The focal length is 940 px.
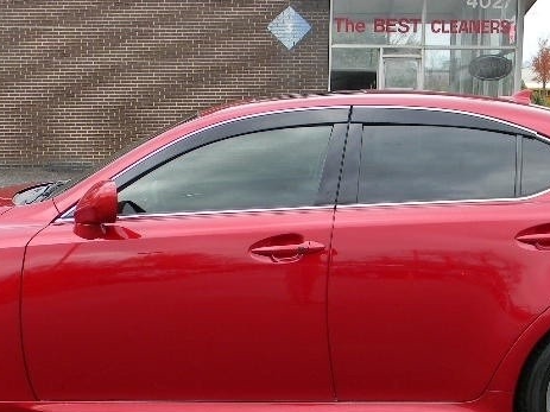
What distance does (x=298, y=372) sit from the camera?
12.3 ft

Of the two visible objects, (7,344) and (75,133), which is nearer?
(7,344)

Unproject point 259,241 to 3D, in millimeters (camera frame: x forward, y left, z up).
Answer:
(3696, 60, -141)

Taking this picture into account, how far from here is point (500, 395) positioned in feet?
12.2

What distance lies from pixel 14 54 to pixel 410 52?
26.3ft

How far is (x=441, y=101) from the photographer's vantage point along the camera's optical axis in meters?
4.01

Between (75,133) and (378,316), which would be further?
(75,133)

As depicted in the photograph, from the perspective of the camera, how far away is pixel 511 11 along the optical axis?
1932 cm

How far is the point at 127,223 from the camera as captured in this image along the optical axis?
3.81 m

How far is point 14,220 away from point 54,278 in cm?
34

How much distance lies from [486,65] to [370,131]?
15.8 metres

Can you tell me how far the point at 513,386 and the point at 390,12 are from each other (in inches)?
645

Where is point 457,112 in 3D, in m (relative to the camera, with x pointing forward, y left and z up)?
(3.94, -0.76, 0.39)

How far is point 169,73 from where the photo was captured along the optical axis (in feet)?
63.4

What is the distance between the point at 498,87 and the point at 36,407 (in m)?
16.9

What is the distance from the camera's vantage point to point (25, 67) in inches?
760

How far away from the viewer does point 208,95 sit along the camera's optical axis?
19.4 metres

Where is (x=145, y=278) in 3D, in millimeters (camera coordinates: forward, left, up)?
(3714, 510, -287)

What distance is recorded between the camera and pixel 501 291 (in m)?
3.65

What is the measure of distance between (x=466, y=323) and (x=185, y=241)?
115 cm

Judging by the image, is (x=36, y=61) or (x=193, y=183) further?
(x=36, y=61)
